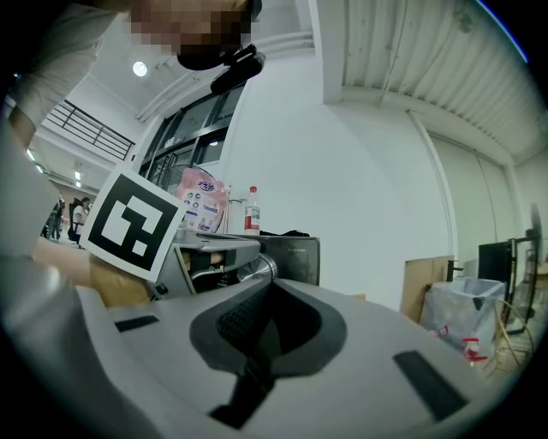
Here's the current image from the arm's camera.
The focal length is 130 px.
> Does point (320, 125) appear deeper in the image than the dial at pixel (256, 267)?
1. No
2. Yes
2
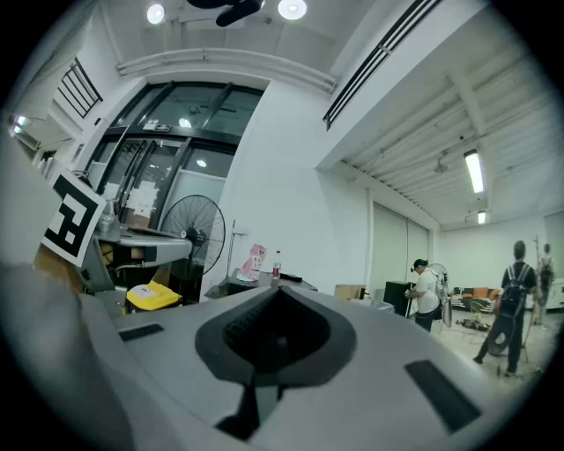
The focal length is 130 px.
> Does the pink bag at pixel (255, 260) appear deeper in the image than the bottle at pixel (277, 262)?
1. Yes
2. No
2
